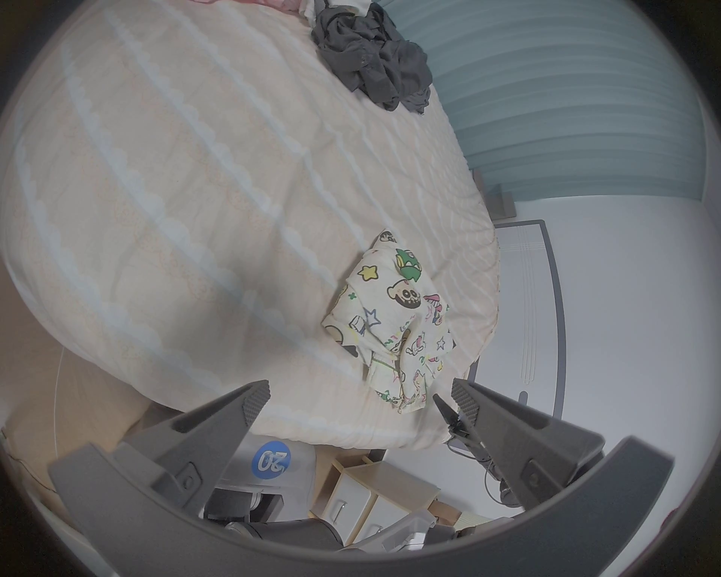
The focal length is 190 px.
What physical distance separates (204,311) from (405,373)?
0.838 ft

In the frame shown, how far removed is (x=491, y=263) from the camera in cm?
73.5

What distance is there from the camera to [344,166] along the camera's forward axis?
24.3cm

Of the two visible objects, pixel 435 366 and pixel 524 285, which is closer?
pixel 435 366

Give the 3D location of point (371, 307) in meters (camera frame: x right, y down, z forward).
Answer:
(0.013, 0.021, 0.209)

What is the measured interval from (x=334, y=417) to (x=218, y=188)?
28.5 centimetres

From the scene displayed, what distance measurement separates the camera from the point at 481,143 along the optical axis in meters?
1.066

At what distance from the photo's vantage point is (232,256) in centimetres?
14.5

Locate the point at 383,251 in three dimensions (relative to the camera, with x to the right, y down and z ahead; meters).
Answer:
(0.030, -0.045, 0.237)

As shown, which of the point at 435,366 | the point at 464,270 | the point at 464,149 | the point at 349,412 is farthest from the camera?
the point at 464,149

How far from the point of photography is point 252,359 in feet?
0.511

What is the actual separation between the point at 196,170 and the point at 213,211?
40 mm

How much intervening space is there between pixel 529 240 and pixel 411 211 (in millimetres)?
1242

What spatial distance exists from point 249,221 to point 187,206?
0.180ft

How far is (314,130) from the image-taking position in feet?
0.662

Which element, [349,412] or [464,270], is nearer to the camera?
[349,412]

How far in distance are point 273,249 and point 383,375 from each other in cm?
21.0

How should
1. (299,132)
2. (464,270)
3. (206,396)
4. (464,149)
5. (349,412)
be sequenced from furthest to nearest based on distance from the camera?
(464,149) → (464,270) → (349,412) → (299,132) → (206,396)

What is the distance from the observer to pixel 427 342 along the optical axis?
0.313 meters

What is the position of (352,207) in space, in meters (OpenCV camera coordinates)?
(-0.009, -0.109, 0.253)

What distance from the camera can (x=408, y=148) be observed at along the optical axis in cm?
38.6

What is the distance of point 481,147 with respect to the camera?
109.3 cm

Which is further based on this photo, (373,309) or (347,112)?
(347,112)
